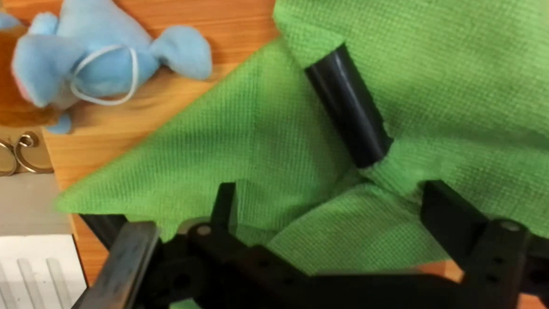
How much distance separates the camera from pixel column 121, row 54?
0.147 m
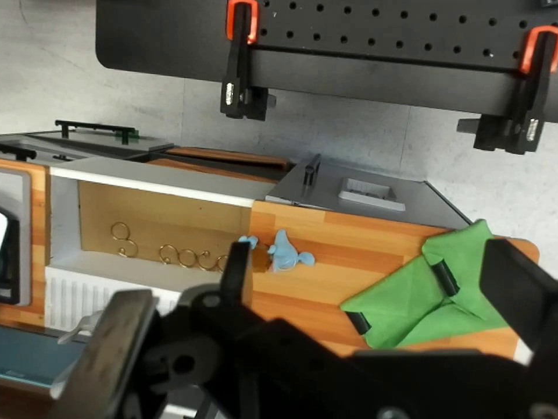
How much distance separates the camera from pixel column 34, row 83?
1.320 m
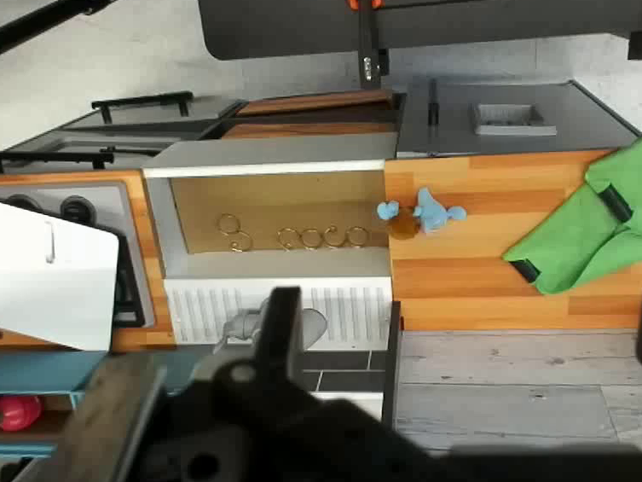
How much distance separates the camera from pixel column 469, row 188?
0.786 m
